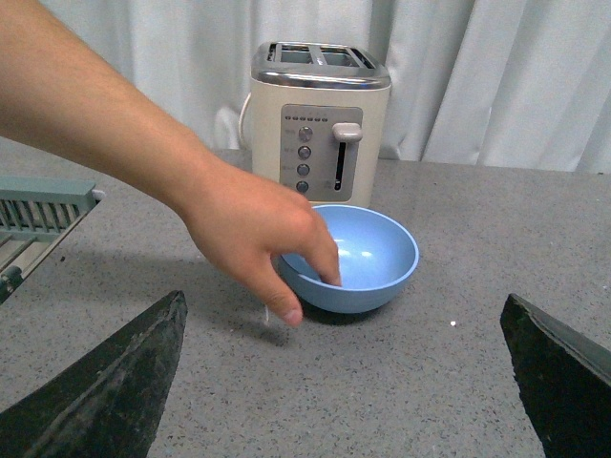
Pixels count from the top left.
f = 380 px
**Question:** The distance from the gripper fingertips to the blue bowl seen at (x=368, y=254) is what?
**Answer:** 32.7 centimetres

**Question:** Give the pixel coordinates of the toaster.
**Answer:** (x=320, y=124)

